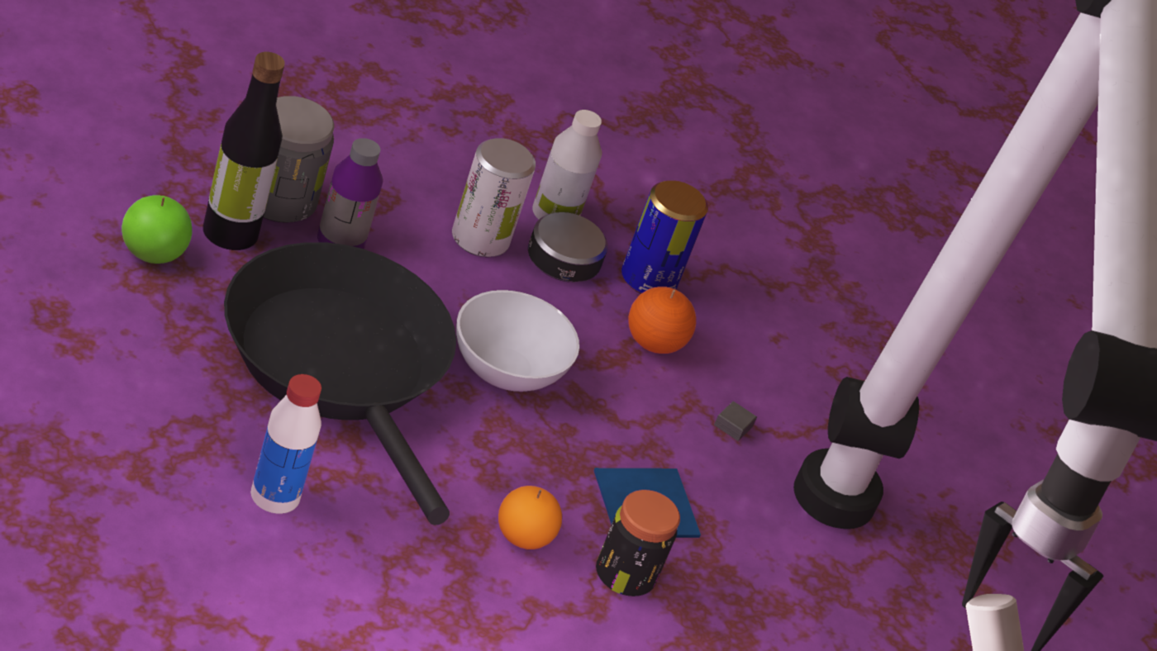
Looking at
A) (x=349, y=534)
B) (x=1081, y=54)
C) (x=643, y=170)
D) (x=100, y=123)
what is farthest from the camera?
(x=643, y=170)

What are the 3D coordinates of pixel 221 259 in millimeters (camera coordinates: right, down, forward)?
(-376, -69, 2575)

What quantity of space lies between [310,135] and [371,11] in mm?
434

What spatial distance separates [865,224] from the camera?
9.603 feet

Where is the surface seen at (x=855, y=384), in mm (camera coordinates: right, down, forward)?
(278, 59, 2457)

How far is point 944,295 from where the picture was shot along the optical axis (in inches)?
90.05

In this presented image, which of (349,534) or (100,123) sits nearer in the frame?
(349,534)

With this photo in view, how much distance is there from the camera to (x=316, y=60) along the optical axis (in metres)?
2.872

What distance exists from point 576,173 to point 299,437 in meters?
0.580

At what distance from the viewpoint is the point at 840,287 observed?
2.825m

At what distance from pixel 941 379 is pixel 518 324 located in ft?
1.640

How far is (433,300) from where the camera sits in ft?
8.384

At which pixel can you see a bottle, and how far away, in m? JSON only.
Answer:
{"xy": [288, 447], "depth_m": 2.275}

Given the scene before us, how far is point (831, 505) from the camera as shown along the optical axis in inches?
98.58

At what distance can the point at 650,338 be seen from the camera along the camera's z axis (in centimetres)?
261.5

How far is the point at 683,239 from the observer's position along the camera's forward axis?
8.734 ft

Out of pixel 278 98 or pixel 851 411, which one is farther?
pixel 278 98

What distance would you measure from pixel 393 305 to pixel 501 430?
18.9 cm
